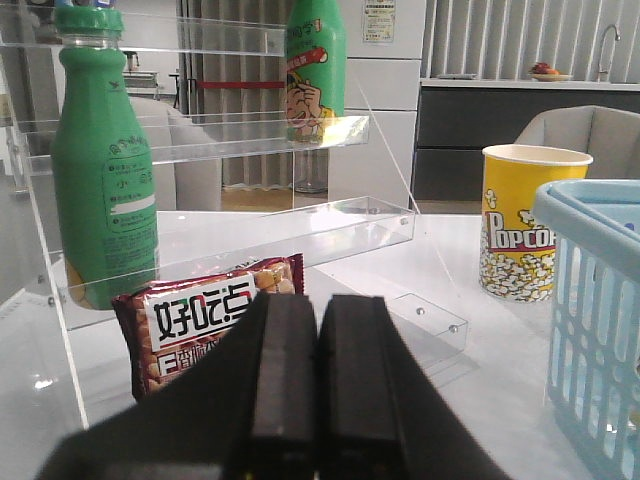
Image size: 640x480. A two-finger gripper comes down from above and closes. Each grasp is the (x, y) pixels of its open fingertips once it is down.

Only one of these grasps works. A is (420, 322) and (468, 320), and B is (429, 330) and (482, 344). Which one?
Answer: B

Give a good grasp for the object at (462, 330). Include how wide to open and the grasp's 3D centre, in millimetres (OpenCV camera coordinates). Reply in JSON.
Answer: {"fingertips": [[442, 340], [469, 336]], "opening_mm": 32, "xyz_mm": [140, 124, 509]}

